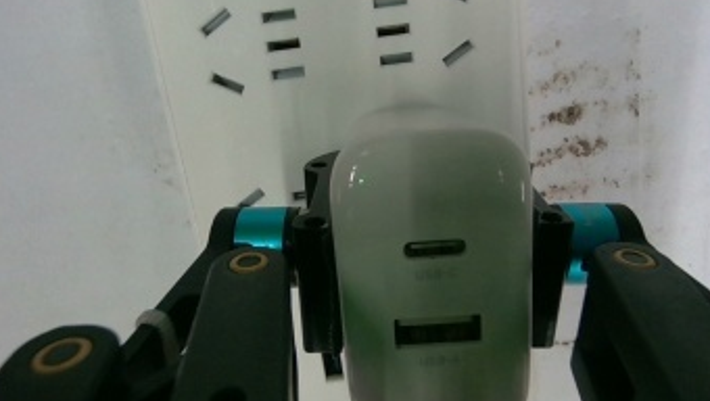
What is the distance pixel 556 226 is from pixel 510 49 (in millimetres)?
46

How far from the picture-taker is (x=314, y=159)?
11.1 cm

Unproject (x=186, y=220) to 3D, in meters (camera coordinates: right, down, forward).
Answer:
(-0.053, 0.006, 0.144)

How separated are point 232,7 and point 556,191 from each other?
4.21 inches

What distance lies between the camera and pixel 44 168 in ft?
0.460

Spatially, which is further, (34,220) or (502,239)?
(34,220)

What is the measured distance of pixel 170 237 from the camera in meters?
0.146

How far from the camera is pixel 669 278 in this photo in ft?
0.220

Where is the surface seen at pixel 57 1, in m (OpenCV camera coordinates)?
(-0.083, -0.056, 0.127)

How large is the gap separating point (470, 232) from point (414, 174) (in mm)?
13

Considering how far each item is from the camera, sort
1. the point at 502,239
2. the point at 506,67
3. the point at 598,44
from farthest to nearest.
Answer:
1. the point at 598,44
2. the point at 506,67
3. the point at 502,239

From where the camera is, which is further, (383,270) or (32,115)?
(32,115)

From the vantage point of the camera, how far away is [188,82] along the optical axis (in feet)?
0.346

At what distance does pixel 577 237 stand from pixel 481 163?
3.0cm

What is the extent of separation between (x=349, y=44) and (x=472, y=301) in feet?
0.206

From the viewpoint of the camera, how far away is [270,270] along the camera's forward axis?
7.2cm

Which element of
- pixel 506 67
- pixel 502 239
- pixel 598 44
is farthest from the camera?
pixel 598 44

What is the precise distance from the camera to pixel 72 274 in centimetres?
15.0

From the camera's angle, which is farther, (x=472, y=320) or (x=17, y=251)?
(x=17, y=251)

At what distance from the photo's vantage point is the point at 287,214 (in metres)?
0.096

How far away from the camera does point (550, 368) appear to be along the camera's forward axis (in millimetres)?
158

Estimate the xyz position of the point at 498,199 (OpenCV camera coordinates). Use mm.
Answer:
(22, 0, 71)

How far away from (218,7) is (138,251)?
0.085 metres
